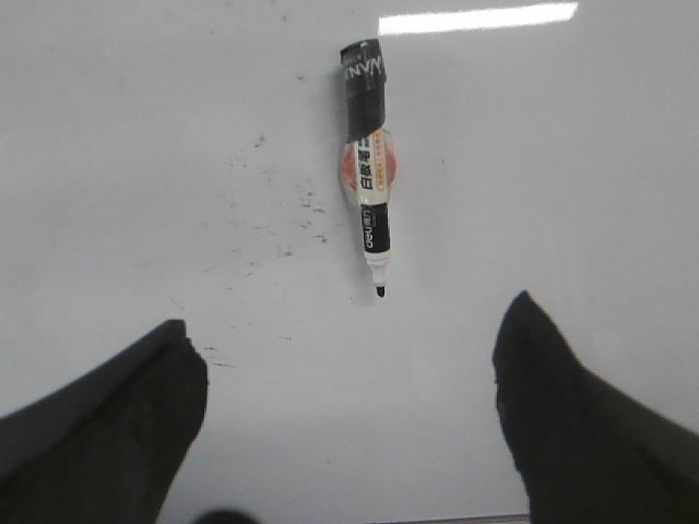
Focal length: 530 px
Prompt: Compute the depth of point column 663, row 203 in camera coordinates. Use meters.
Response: 0.307 m

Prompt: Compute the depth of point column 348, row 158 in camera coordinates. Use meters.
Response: 0.278 m

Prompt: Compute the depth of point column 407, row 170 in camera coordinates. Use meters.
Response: 0.299 m

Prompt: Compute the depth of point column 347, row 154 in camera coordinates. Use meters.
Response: 0.279 m

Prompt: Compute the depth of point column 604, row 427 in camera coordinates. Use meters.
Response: 0.076 m

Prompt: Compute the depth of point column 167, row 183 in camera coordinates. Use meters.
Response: 0.300 m

